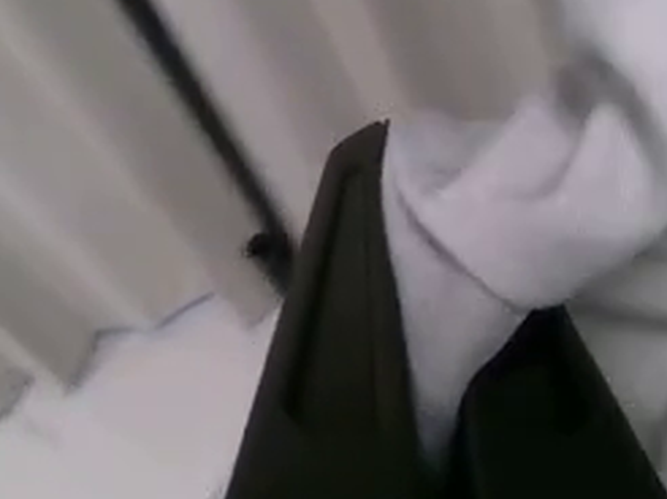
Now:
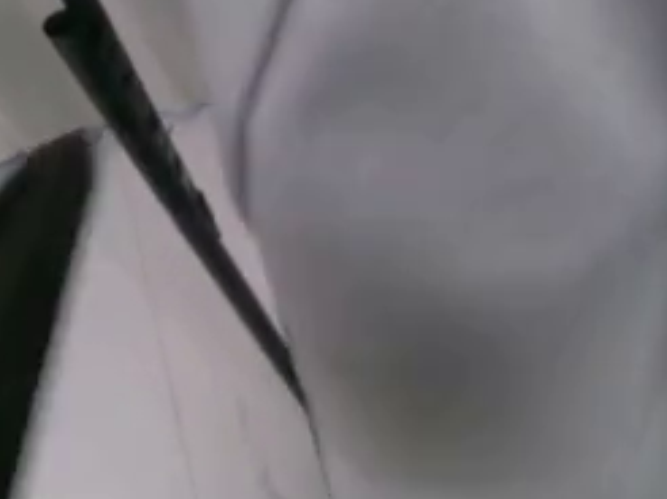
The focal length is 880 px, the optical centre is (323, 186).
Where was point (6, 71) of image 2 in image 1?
[202, 221]
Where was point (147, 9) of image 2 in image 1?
[324, 160]
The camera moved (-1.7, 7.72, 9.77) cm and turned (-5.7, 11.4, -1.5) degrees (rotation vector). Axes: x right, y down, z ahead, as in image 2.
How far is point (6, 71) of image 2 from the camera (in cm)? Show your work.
Match in image 1: (202, 221)
Lens distortion: small
Corrected for the turn = (202, 221) rotated by (5.7, -11.4, 1.5) degrees = (16, 127)
Parallax in y = 127 - 71 = 56 px
Pixels from centre = 127 - 186 = -59 px
Depth = (focal length * move down - pixels from centre * move ahead) / parallax = (880 * 7.72 - (-59) * 9.77) / 56 = (6793.6 - (-576.43)) / 56 = 7370.03 / 56 = 131.6 cm
